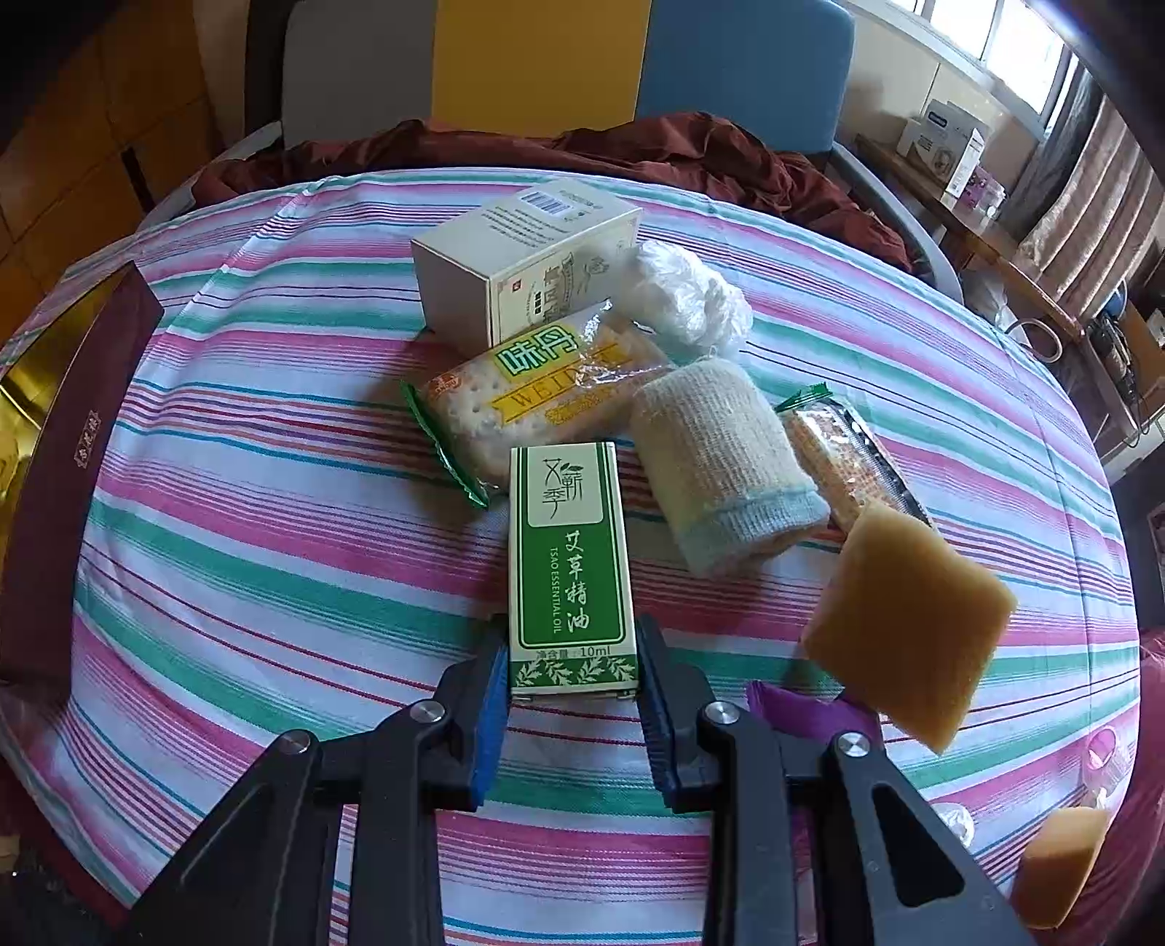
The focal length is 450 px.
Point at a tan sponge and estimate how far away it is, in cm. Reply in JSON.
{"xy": [911, 619], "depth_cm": 9.1}
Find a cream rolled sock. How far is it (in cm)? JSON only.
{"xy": [721, 465], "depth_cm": 12.7}
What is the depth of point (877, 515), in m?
0.107
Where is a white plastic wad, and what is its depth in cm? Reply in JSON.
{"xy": [692, 297], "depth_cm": 16.6}
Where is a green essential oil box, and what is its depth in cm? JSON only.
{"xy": [569, 554], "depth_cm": 11.3}
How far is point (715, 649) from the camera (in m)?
0.140
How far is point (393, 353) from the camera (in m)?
0.185
